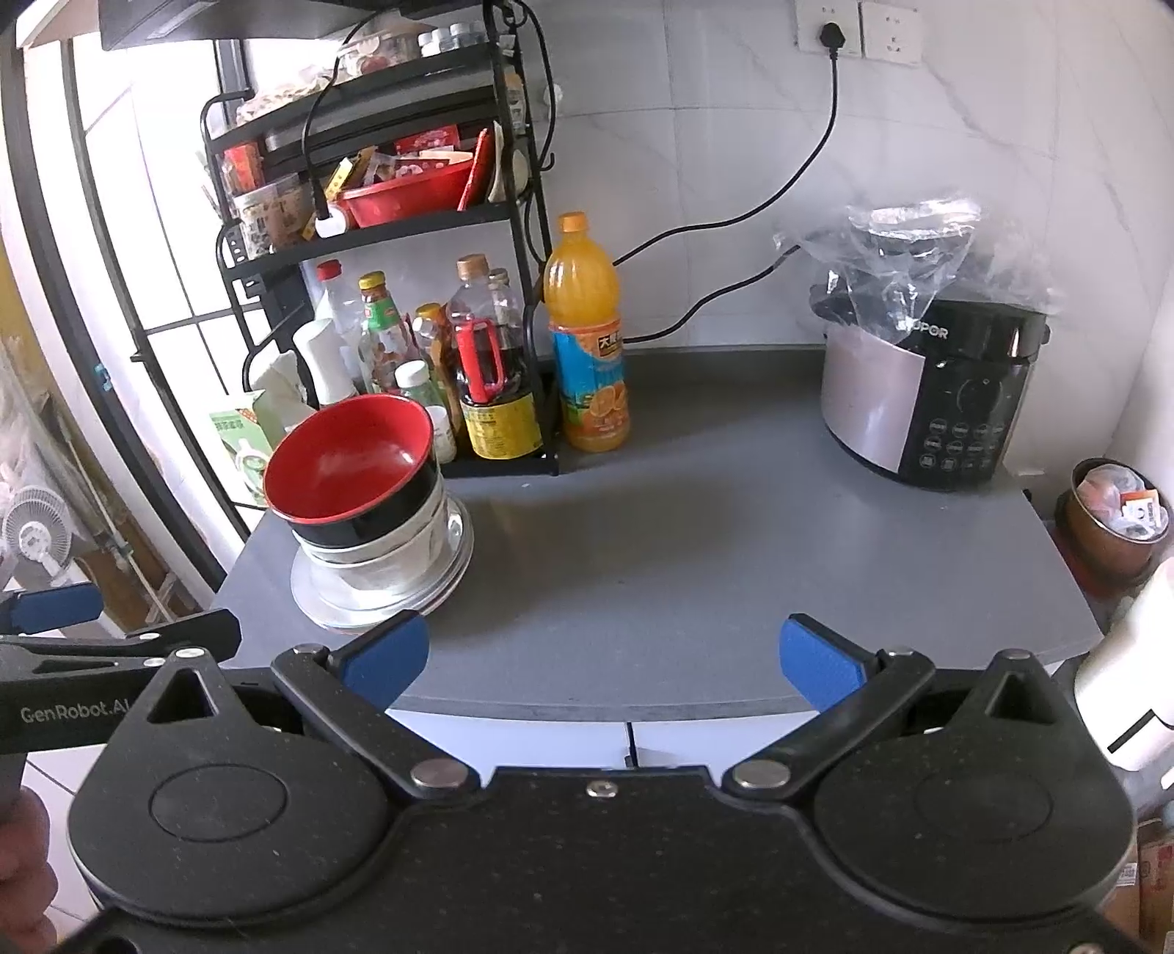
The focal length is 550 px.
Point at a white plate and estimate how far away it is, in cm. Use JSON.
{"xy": [434, 588], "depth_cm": 47.6}
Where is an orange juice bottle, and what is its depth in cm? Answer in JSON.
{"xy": [580, 279], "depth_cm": 54.4}
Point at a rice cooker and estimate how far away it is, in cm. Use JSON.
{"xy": [927, 409], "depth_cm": 47.7}
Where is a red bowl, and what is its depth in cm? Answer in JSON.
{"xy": [352, 472], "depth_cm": 49.1}
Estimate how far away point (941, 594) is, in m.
0.460
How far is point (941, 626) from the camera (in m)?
0.433
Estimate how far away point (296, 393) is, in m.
0.731
